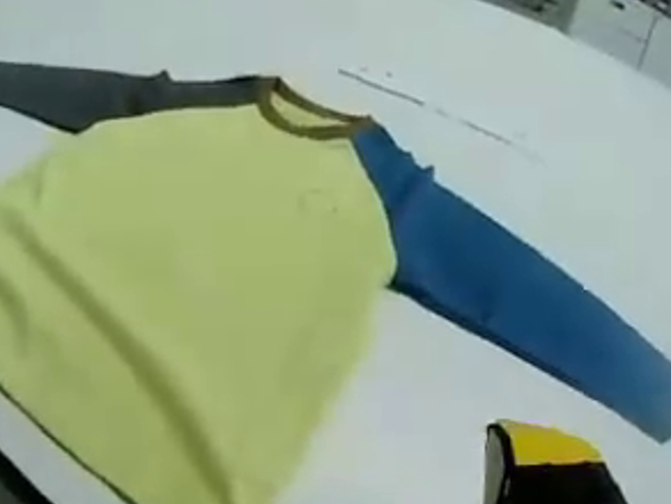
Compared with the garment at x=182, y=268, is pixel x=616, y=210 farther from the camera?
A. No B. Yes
B.
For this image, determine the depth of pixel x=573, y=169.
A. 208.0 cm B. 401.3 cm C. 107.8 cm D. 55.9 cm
D.
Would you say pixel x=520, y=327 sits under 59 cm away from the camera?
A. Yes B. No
A.
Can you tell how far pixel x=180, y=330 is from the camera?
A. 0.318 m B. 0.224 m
A.
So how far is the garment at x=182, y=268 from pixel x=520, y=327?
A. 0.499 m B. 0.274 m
B.
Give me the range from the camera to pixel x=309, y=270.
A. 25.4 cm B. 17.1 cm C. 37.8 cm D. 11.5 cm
C.
